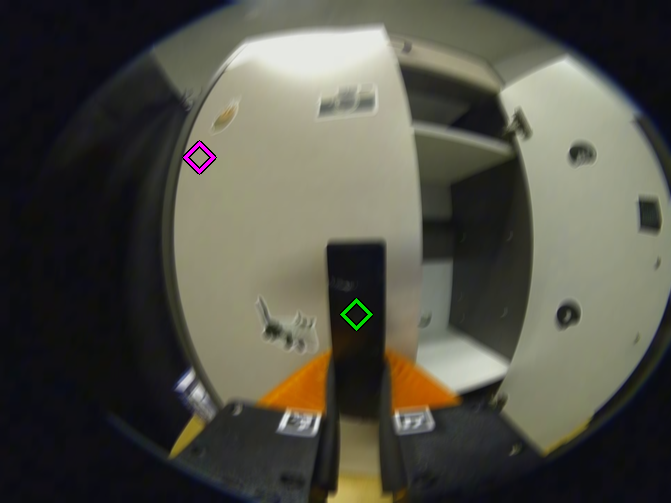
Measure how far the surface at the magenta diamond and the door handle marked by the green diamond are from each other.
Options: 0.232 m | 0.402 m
0.232 m
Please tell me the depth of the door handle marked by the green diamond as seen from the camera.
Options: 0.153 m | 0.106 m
0.106 m
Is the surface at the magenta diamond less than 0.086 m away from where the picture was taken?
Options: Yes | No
No
